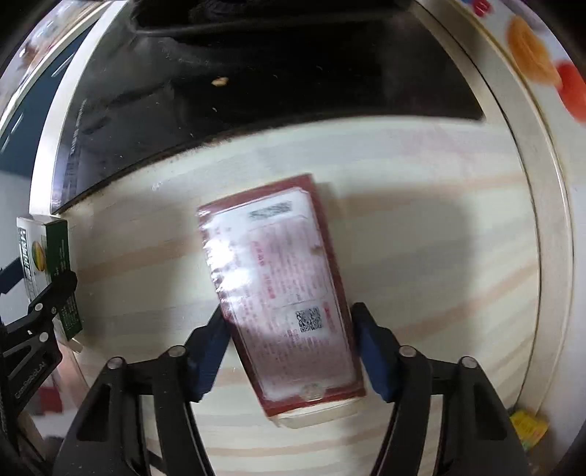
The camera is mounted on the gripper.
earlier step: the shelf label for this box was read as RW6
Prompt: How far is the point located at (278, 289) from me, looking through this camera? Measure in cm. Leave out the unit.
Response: 8.6

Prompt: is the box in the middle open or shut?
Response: looks shut

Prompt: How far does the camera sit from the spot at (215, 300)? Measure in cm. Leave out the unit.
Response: 10.1

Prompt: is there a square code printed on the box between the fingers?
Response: yes, there is

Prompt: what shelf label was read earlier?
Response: RW6

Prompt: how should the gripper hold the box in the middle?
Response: gently by its long sides

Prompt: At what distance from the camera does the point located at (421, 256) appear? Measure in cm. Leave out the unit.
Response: 9.8

